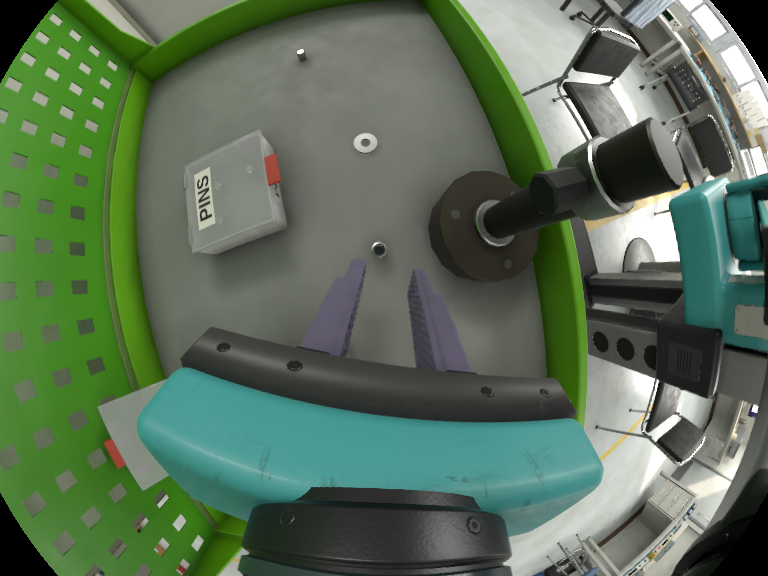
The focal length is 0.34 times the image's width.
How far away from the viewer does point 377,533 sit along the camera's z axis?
0.027 meters

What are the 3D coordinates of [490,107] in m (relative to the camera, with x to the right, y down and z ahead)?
(0.119, -0.202, 0.228)

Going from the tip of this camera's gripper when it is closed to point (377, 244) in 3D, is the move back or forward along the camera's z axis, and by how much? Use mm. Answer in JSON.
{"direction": "forward", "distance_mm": 23}

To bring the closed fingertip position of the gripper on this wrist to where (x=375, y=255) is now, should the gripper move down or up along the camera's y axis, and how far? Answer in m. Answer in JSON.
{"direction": "up", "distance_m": 0.020}

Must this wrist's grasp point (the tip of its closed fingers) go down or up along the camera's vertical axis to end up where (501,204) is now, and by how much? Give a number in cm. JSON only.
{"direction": "up", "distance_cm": 5.0}

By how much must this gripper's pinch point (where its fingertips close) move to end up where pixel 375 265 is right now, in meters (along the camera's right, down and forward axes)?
(-0.011, -0.013, 0.036)

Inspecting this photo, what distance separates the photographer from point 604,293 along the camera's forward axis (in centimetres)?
82.0

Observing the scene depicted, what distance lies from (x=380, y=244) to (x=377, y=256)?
0.013 meters

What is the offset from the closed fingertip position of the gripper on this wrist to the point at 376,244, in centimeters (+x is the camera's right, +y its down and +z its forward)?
(-0.9, -3.0, 2.0)

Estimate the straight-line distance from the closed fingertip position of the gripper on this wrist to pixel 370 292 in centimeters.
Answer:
4.2

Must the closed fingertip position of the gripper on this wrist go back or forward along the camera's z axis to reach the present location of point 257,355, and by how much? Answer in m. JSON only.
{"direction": "back", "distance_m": 0.138}

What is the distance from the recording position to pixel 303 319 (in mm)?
243

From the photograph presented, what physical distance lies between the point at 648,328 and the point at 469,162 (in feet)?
1.874

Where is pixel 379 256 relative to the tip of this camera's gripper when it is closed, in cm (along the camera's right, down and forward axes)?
(-0.7, -2.0, 2.2)

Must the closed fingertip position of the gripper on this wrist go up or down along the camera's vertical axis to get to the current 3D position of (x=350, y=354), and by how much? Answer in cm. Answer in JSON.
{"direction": "down", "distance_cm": 7.2}

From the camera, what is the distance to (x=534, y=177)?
84mm

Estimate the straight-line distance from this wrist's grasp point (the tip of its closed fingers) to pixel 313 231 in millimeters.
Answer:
90

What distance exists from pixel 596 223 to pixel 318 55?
1.683m

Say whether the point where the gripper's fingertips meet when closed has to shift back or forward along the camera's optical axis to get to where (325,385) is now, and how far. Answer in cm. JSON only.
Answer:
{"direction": "back", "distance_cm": 14.2}

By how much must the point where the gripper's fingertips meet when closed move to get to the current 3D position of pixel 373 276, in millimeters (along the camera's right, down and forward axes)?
(-13, -2, 36)
